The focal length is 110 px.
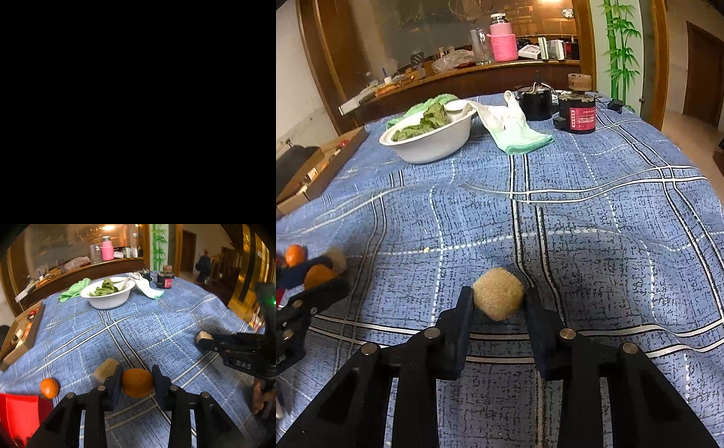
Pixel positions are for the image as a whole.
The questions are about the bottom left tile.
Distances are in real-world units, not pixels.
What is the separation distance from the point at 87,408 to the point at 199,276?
309.1cm

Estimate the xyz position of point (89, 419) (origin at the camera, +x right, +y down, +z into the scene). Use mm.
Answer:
(-27, 45, 42)

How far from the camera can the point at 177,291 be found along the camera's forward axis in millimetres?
329

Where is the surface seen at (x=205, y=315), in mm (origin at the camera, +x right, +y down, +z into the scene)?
(146, -53, 192)

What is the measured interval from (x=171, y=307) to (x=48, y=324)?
14.59 inches

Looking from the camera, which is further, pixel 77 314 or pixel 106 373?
pixel 77 314

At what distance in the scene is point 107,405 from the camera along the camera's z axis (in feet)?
0.20

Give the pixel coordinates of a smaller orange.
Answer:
[49, 387]

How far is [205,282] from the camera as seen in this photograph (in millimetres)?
2100

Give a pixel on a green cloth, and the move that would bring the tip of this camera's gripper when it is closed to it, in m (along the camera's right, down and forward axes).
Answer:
(75, 289), offset (-0.263, -0.246, 0.219)

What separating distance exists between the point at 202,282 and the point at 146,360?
297.0 centimetres

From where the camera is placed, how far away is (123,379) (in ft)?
0.34

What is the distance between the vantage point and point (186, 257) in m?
2.84

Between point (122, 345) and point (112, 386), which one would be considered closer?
point (112, 386)

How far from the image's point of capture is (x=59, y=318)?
0.26 m

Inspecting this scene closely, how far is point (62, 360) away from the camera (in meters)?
0.16

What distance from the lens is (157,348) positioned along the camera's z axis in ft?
0.58

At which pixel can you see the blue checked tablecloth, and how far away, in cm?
(138, 331), 19.3 cm

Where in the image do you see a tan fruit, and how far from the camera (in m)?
(106, 370), 0.127 m

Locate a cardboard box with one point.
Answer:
(21, 337)

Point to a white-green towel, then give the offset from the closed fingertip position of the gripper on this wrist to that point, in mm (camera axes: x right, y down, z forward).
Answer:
(147, 286), offset (29, -206, 176)

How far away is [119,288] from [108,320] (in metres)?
0.12

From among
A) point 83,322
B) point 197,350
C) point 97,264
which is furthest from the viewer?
point 97,264
